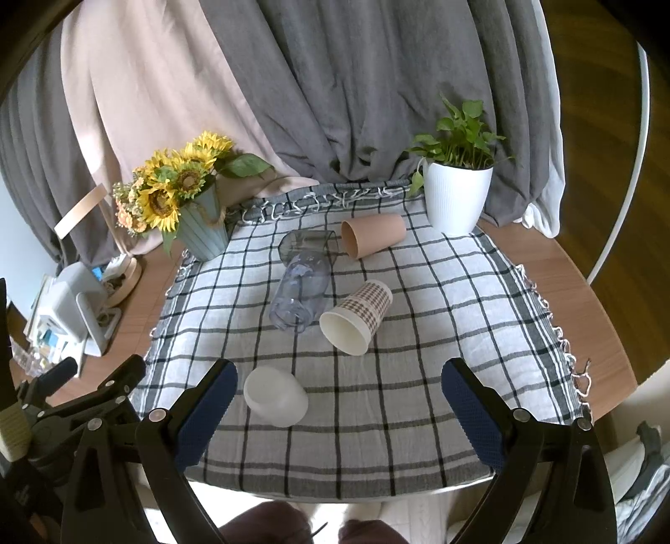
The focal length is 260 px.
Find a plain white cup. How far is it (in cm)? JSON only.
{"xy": [273, 393], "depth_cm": 25.3}
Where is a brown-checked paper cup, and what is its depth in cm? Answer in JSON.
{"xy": [350, 325], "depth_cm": 30.6}
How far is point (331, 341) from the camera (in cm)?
35.5
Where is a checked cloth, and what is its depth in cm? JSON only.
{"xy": [380, 431], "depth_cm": 26.7}
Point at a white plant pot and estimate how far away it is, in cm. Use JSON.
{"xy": [457, 193], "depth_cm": 40.8}
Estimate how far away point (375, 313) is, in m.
0.326
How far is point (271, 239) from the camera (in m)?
0.562
